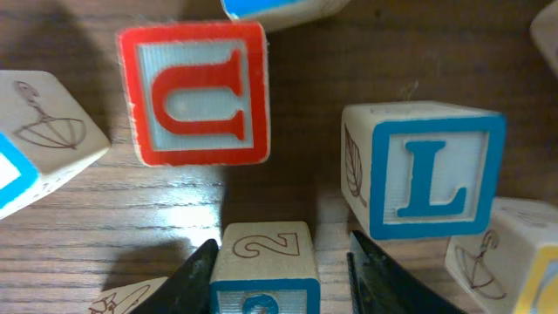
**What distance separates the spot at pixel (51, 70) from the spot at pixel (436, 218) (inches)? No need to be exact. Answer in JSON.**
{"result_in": 5}

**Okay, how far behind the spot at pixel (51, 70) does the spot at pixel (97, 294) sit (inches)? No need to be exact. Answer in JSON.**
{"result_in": 1}

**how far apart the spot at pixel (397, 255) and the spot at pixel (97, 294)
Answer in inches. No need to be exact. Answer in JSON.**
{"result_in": 5}

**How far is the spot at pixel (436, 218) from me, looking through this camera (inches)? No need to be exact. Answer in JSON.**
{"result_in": 3}

